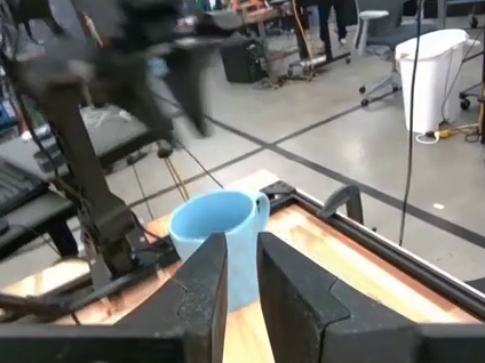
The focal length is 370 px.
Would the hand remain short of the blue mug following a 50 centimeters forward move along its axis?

no

